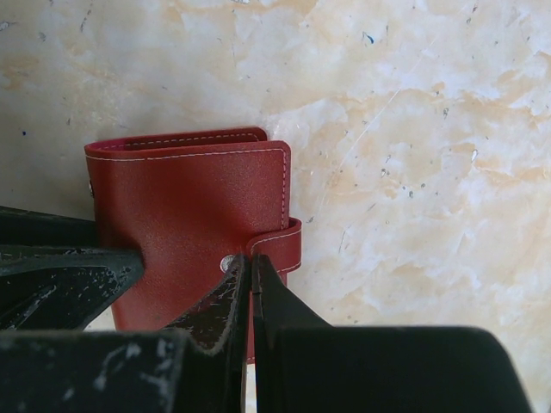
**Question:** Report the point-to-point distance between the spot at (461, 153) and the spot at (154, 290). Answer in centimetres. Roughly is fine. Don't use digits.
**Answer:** sixteen centimetres

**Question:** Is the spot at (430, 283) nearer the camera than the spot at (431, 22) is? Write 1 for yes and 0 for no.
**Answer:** 0

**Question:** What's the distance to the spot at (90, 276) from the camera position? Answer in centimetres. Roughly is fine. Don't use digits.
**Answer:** twelve centimetres

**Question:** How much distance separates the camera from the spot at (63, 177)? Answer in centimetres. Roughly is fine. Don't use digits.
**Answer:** fifteen centimetres

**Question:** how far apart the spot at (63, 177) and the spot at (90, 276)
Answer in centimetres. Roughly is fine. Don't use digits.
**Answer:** five centimetres

